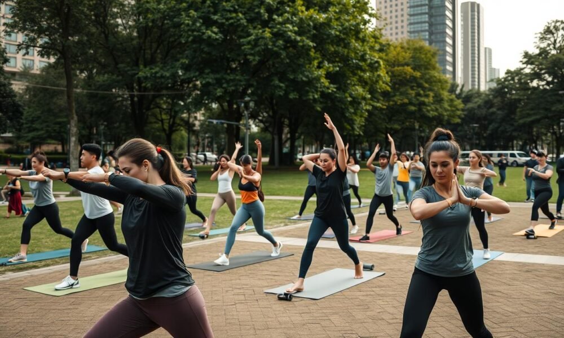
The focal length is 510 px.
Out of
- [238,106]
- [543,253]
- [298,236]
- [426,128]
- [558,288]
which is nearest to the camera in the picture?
[558,288]

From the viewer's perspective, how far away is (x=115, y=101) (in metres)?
38.2

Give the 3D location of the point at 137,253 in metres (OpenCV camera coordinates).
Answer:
(-0.91, 0.53, 3.18)

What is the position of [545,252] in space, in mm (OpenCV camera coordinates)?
(5011, 1581, 9609)

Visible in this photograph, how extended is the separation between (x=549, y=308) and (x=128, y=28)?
3533cm

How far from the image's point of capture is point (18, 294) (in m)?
6.87

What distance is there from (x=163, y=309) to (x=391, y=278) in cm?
513

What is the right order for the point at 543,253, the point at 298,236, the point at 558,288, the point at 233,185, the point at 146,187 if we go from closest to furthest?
the point at 146,187 → the point at 558,288 → the point at 543,253 → the point at 298,236 → the point at 233,185

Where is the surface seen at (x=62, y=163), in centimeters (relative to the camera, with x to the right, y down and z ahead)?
(-2140, -58, 4938)

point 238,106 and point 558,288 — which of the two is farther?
point 238,106

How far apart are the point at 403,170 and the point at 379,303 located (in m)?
11.0

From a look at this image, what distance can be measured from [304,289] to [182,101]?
29.3 meters

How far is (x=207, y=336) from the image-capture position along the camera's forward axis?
3.19 metres

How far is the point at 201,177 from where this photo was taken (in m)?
35.6

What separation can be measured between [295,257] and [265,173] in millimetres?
29208

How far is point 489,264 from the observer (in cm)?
849

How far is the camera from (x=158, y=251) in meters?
3.17

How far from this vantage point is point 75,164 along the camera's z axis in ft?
78.1

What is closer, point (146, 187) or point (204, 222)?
point (146, 187)

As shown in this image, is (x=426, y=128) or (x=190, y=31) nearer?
(x=190, y=31)

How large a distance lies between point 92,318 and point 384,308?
11.2ft

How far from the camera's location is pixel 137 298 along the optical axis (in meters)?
3.19

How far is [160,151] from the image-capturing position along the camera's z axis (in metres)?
3.45
